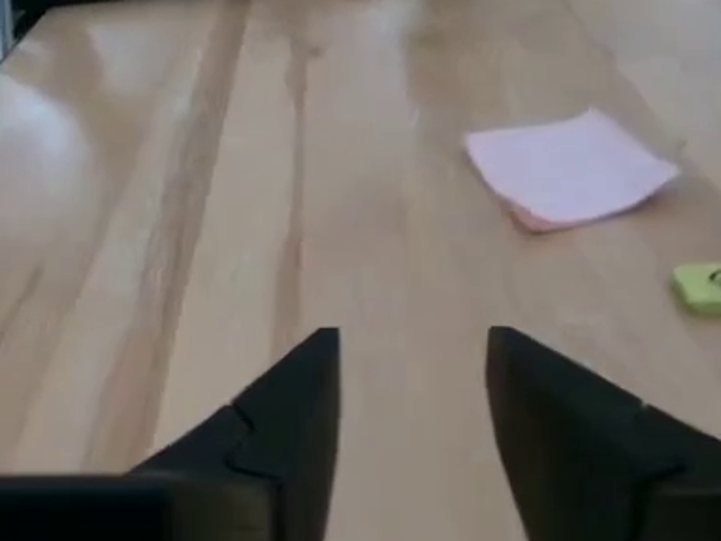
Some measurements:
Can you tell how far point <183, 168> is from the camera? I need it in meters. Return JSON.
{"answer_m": 0.32}
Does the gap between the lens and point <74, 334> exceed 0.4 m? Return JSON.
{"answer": false}
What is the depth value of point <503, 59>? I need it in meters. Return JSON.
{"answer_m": 0.38}
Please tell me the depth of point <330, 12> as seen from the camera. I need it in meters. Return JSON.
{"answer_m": 0.46}
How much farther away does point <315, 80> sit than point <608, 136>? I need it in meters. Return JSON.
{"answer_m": 0.08}
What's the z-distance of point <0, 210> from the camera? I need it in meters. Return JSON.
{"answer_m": 0.30}
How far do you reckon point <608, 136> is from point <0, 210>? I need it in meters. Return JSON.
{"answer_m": 0.31}
